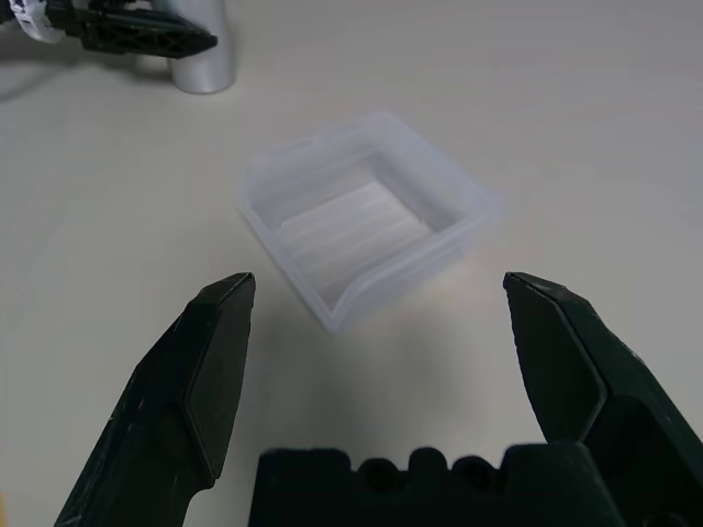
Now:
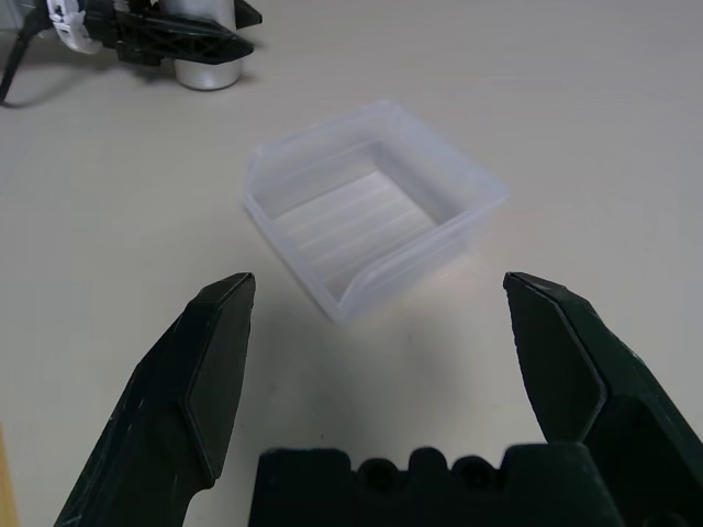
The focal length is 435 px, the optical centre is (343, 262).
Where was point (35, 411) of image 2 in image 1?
[29, 417]
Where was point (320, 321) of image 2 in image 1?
[316, 328]
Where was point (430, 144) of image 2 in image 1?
[426, 153]
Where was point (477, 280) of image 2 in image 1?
[472, 288]
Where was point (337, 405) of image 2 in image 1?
[333, 412]
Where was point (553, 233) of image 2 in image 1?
[547, 242]
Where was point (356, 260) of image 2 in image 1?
[352, 268]
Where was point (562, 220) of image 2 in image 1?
[557, 229]
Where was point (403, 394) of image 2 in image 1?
[399, 401]
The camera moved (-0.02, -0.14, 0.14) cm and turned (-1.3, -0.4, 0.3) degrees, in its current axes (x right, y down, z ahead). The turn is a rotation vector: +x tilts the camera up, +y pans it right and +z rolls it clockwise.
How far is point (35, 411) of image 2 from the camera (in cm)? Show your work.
In image 1: (29, 417)
Lens distortion: small
With the camera's turn undone = (29, 417) rotated by (1.3, 0.4, -0.3) degrees = (37, 407)
Shift in y = 407 - 411 = -4 px, too small to triangulate
Depth ~ 19.9 cm
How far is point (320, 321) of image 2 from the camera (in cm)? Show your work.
In image 1: (316, 328)
Lens distortion: small
With the camera's turn undone = (316, 328) rotated by (1.3, 0.4, -0.3) degrees = (319, 318)
Shift in y = 318 - 321 = -3 px, too small to triangulate
Depth ~ 24.1 cm
